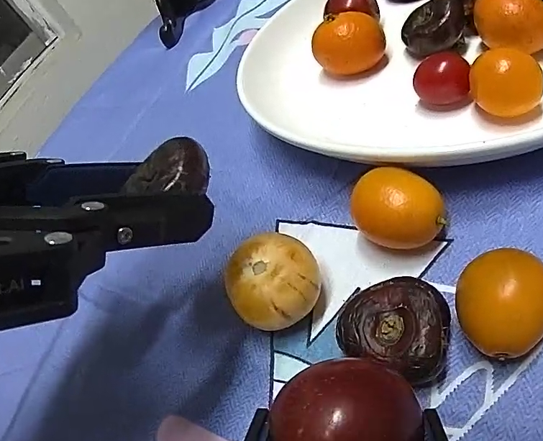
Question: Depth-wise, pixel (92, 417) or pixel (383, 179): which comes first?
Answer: pixel (383, 179)

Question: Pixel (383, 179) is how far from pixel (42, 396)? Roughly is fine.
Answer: 249 millimetres

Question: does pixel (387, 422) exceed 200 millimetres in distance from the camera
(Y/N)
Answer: N

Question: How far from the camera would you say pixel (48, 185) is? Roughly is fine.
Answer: 165 millimetres

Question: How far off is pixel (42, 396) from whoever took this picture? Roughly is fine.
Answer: 251 millimetres

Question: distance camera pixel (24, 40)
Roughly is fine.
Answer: 1199 millimetres

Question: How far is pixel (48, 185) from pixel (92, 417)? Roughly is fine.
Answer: 133 millimetres

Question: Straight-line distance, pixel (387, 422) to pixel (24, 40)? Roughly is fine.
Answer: 1541 millimetres

